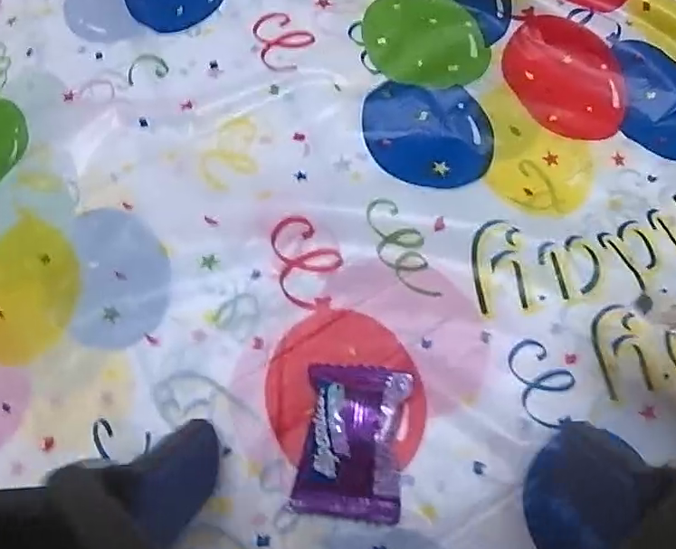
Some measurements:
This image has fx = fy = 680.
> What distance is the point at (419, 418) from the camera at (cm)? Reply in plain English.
I'd estimate 17.9 cm.
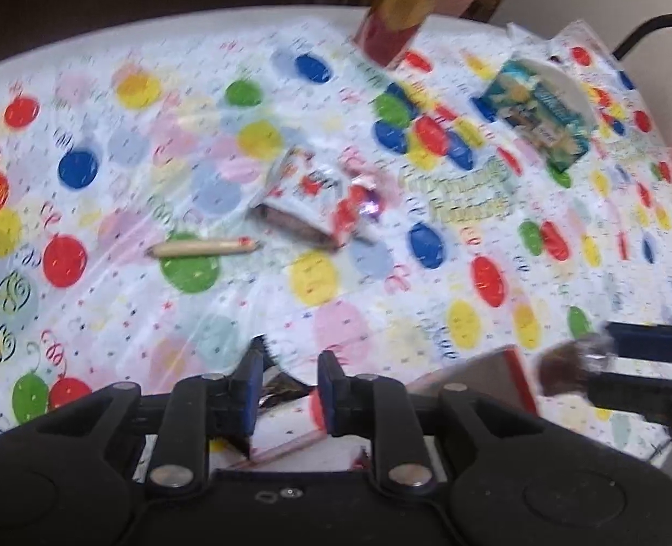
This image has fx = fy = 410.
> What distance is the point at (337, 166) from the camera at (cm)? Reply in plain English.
I'd estimate 34.3 cm.
